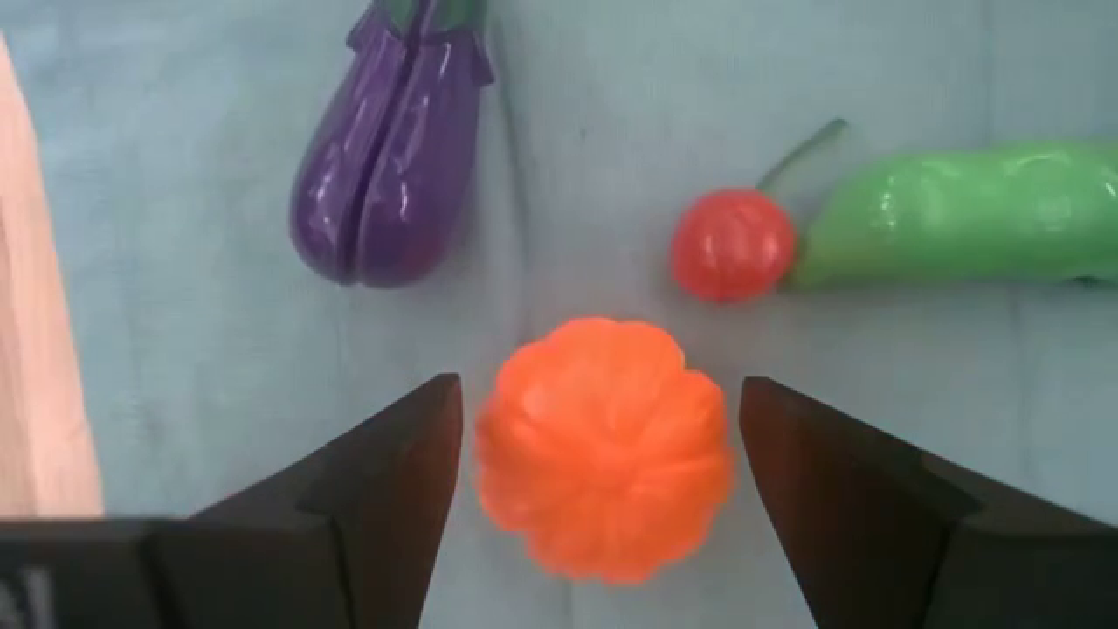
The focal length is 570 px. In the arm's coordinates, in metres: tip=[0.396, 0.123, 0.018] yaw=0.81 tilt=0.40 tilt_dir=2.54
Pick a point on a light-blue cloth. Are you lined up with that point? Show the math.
Light-blue cloth: pixel (175, 315)
Where the gripper would land: (615, 411)
Gap right in the picture ≈ -0.104 m
Gap up in the picture ≈ 0.020 m
Picture right, in the arm's axes = (cos(yaw), sin(yaw)) = (cos(0.81), sin(0.81)) = (0.689, 0.724)
Picture up, in the arm's axes = (-sin(yaw), cos(yaw)) = (-0.724, 0.689)
Move = gap right × picture right + gap up × picture up = -0.104 × (0.689, 0.724) + 0.020 × (-0.724, 0.689) = (-0.086, -0.062) m
Target = tip + move = (0.396, 0.123) + (-0.086, -0.062) = (0.310, 0.061) m
Distance to move = √((-0.086)² + (-0.062)²) = 0.106 m
Lined up (within 0.02 m)? 0.106 ≥ 0.02, so no
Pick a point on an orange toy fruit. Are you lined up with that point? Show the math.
Orange toy fruit: pixel (601, 444)
Where the gripper would land: (615, 411)
Gap right in the picture ≈ -0.003 m
Gap up in the picture ≈ -0.004 m
Picture right, in the arm's axes = (cos(yaw), sin(yaw)) = (cos(0.81), sin(0.81)) = (0.689, 0.724)
Picture up, in the arm's axes = (-sin(yaw), cos(yaw)) = (-0.724, 0.689)
Move = gap right × picture right + gap up × picture up = -0.003 × (0.689, 0.724) + (-0.004) × (-0.724, 0.689) = (0.001, -0.005) m
Target = tip + move = (0.396, 0.123) + (0.001, -0.005) = (0.397, 0.118) m
Distance to move = √(0.001² + (-0.005)²) = 0.005 m
Lined up (within 0.02 m)? 0.005 < 0.02, so yes
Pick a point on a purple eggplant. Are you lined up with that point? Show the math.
Purple eggplant: pixel (388, 149)
Where the gripper would land: (615, 411)
Gap right in the picture ≈ -0.041 m
Gap up in the picture ≈ 0.048 m
Picture right, in the arm's axes = (cos(yaw), sin(yaw)) = (cos(0.81), sin(0.81)) = (0.689, 0.724)
Picture up, in the arm's axes = (-sin(yaw), cos(yaw)) = (-0.724, 0.689)
Move = gap right × picture right + gap up × picture up = -0.041 × (0.689, 0.724) + 0.048 × (-0.724, 0.689) = (-0.063, 0.003) m
Target = tip + move = (0.396, 0.123) + (-0.063, 0.003) = (0.333, 0.126) m
Distance to move = √((-0.063)² + 0.003²) = 0.063 m
Lined up (within 0.02 m)? 0.063 ≥ 0.02, so no
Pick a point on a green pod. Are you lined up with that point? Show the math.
Green pod: pixel (970, 214)
Where the gripper would land: (615, 411)
Gap right in the picture ≈ 0.065 m
Gap up in the picture ≈ 0.037 m
Picture right, in the arm's axes = (cos(yaw), sin(yaw)) = (cos(0.81), sin(0.81)) = (0.689, 0.724)
Picture up, in the arm's axes = (-sin(yaw), cos(yaw)) = (-0.724, 0.689)
Move = gap right × picture right + gap up × picture up = 0.065 × (0.689, 0.724) + 0.037 × (-0.724, 0.689) = (0.018, 0.073) m
Target = tip + move = (0.396, 0.123) + (0.018, 0.073) = (0.414, 0.196) m
Distance to move = √(0.018² + 0.073²) = 0.075 m
Lined up (within 0.02 m)? 0.075 ≥ 0.02, so no
